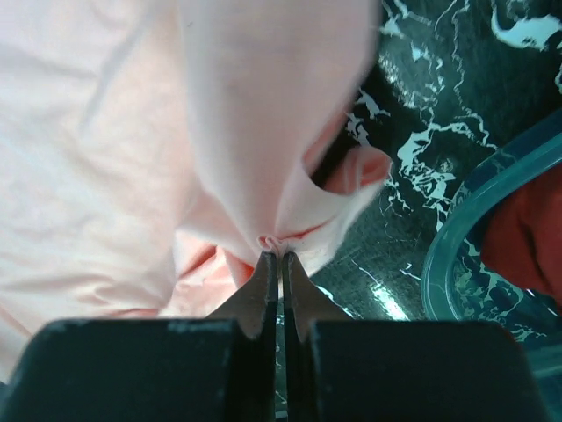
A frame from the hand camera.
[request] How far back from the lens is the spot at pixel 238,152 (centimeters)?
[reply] roughly 22.3cm
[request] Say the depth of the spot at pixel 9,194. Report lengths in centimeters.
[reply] roughly 29.8cm
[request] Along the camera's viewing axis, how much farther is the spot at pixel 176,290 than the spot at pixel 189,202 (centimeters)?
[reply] roughly 4.8cm
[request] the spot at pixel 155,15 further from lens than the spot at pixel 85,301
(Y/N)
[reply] N
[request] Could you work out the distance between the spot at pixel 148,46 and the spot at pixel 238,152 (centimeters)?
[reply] roughly 8.5cm
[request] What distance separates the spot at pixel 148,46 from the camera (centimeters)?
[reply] roughly 21.2cm
